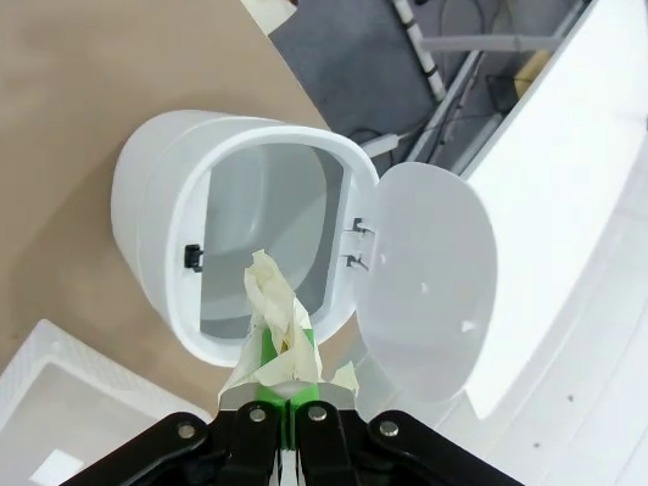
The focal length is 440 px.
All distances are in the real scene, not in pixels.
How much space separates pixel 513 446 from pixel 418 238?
4.194 ft

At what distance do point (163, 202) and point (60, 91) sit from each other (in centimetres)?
13.8

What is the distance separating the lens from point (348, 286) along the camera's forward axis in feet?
0.902

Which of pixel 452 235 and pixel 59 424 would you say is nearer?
pixel 452 235

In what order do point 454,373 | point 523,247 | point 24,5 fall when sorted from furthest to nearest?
1. point 523,247
2. point 24,5
3. point 454,373

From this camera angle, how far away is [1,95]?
22.2 centimetres

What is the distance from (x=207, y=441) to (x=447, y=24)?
194.9 cm

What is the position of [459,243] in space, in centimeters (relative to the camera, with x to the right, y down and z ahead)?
(5.9, 0.0, 18.6)

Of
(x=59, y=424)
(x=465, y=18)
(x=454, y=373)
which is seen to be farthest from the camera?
(x=465, y=18)

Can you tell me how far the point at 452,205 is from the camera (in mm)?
190

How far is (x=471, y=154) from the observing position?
2.016 meters

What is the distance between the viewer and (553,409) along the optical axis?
119.4 cm

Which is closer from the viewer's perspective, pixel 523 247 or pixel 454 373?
pixel 454 373

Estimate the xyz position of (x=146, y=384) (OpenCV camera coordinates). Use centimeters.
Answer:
(-14.4, 11.7, 33.2)

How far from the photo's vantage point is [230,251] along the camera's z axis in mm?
349

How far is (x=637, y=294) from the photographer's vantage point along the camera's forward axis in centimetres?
127.2

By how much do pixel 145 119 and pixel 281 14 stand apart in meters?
0.943

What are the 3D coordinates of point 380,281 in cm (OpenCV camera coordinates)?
(3.2, 2.2, 24.7)

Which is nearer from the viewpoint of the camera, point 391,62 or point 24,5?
point 24,5

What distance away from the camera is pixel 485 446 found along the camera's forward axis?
4.029 feet

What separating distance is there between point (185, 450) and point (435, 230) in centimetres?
15.0

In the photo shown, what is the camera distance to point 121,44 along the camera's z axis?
0.860 ft

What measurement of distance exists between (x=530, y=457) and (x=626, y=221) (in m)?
0.978
